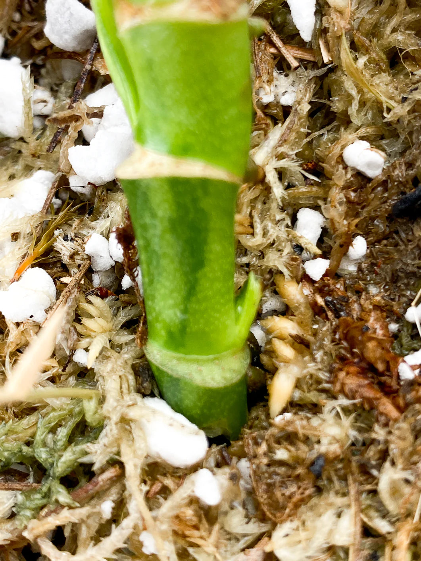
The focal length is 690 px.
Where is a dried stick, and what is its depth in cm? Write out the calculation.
Position in the image: (75, 93)
Edge pixels: (50, 152), (97, 38)
Apparent size = √((97 - 50)² + (152 - 38)²) = 123 px
Actual size ≈ 1.2 cm
Depth = focal length · actual size / apparent size = 690 · 1.2 / 123 = 6.7 cm
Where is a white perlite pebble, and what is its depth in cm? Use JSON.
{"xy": [104, 148], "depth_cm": 6.2}
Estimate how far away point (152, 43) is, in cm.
4.4
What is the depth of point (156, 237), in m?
0.05
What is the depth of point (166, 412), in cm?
5.7
